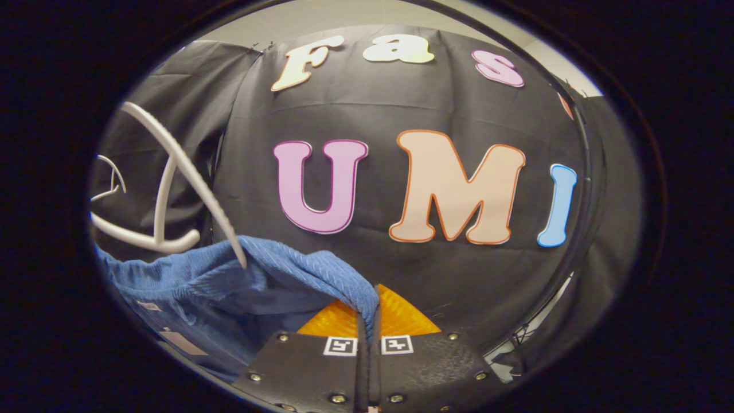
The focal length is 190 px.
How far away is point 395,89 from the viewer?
1.275 ft

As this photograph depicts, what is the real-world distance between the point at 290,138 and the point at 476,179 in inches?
20.42

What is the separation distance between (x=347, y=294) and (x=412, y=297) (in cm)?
46.9

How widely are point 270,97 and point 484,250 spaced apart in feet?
2.959

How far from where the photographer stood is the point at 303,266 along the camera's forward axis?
10.6 centimetres

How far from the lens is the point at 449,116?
1.223 feet

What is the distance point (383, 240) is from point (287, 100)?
583 millimetres

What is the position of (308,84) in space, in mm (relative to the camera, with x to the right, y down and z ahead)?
(-195, -467, 435)

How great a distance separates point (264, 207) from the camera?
0.519m

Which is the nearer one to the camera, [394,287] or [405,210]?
[405,210]

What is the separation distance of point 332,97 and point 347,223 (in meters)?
0.408

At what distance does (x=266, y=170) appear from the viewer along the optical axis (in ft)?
1.642

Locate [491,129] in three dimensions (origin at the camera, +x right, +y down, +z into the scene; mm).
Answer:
(322, -241, 353)

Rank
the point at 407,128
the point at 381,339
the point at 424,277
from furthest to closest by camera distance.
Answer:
the point at 424,277, the point at 407,128, the point at 381,339

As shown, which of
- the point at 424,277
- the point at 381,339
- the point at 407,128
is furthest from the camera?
the point at 424,277

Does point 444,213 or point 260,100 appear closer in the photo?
point 444,213

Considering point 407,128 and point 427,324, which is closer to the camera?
point 427,324

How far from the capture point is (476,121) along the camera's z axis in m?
0.361

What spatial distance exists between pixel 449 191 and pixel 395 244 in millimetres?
202

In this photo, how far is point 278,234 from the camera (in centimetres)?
52.2

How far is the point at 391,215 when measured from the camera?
0.439 m

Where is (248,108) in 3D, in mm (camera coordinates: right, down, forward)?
(-467, -457, 489)

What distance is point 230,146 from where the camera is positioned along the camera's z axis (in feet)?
1.699
